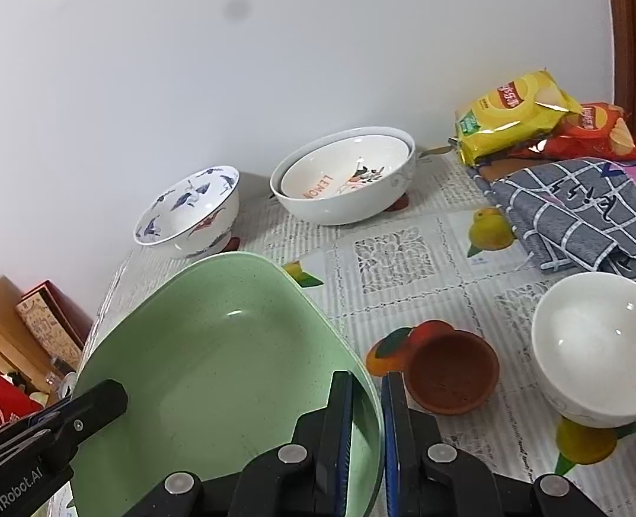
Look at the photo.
Now determine: the point at (405, 50) or the point at (607, 238), which is farther from the camera?
point at (405, 50)
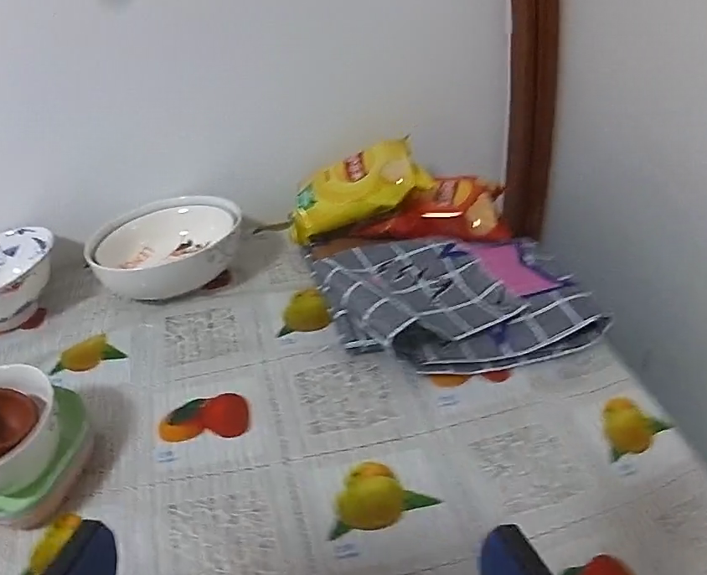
Now determine: the point at (532, 140) or the point at (570, 427), which is farther from the camera?
point at (532, 140)
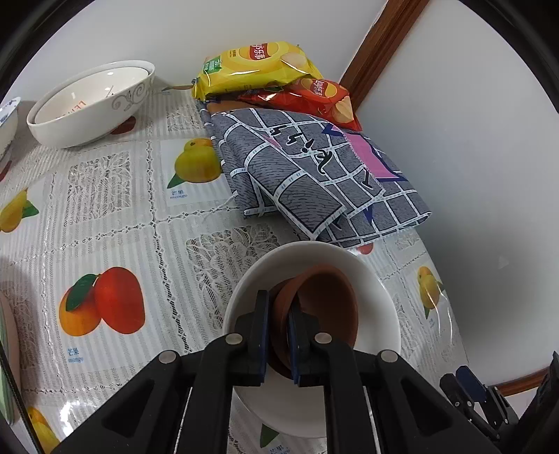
Now determine: the point at (267, 308) or the point at (123, 177), which is farther from the camera?
point at (123, 177)
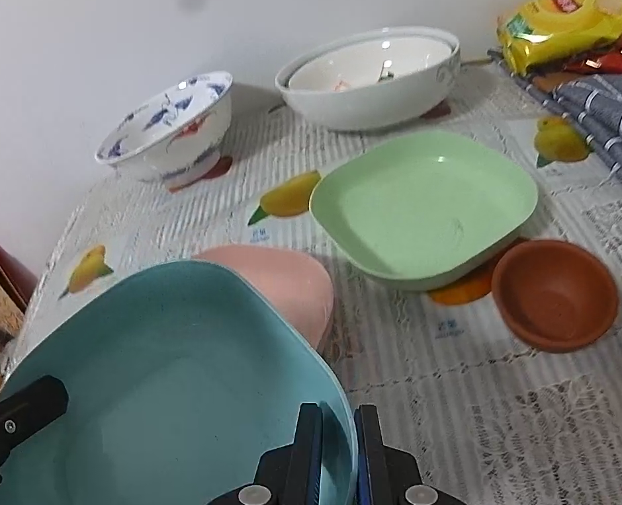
Now determine: the point at (161, 55) or the point at (362, 235), which is farther from the camera?
point at (161, 55)
